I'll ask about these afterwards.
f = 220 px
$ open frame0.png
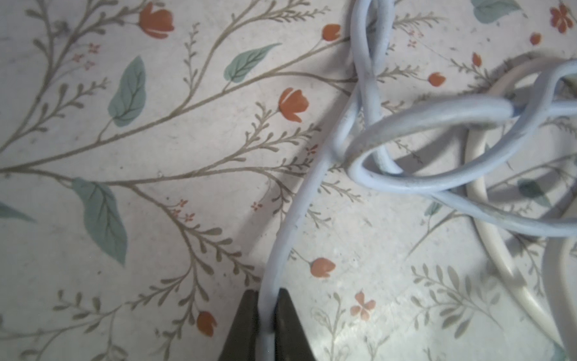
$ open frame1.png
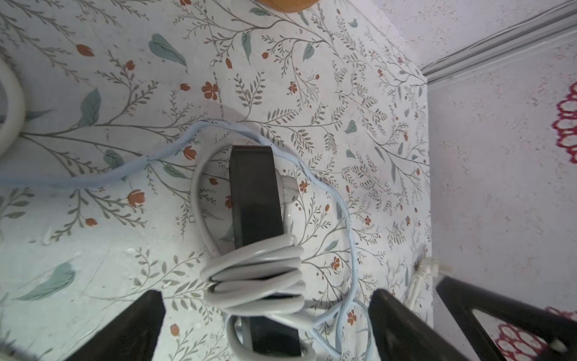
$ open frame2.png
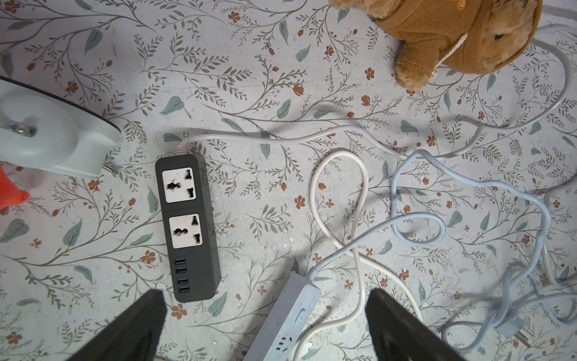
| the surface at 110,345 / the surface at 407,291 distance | 14.6 inches |
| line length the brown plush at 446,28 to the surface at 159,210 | 16.7 inches |
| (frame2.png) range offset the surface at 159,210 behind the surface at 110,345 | 7.9 inches |
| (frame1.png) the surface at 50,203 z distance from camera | 4.9 inches |
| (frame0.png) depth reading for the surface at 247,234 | 3.7 inches |
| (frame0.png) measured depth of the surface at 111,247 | 3.4 inches |
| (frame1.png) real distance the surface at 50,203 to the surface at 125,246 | 2.0 inches |
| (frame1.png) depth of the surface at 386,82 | 15.5 inches |
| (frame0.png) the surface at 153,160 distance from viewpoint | 3.6 inches |
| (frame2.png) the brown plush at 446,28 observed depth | 11.5 inches |
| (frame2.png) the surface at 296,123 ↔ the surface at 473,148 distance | 11.5 inches |
